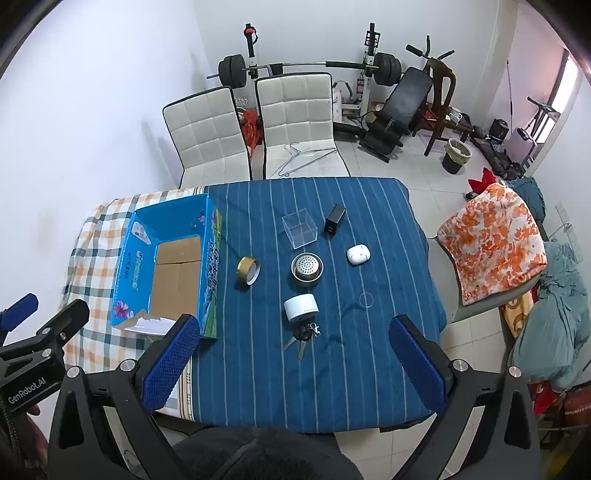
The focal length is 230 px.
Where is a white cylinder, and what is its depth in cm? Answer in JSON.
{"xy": [300, 307], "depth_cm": 44.0}
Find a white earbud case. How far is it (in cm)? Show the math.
Location: (358, 255)
Opposite edges: (347, 259), (369, 250)
Size in pixels = sqrt((369 - 347)^2 + (259 - 250)^2) = 24 px
Actual size: about 5.8 cm
Distance from the camera = focal length * actual size / size in pixels = 230 * 5.8 / 24 = 55.6 cm
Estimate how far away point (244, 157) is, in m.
1.169
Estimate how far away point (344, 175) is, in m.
1.052
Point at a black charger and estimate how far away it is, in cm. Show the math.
Location: (335, 219)
Opposite edges: (327, 233), (340, 204)
Size in pixels = sqrt((340 - 327)^2 + (233 - 204)^2) = 32 px
Actual size: about 7.8 cm
Distance from the camera = focal length * actual size / size in pixels = 230 * 7.8 / 32 = 56.1 cm
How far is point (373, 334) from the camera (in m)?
0.458
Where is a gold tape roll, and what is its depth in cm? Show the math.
Location: (248, 270)
Opposite edges: (245, 285), (250, 257)
Size in pixels = sqrt((250 - 245)^2 + (285 - 257)^2) = 28 px
Actual size: about 6.4 cm
Distance from the camera = focal length * actual size / size in pixels = 230 * 6.4 / 28 = 52.6 cm
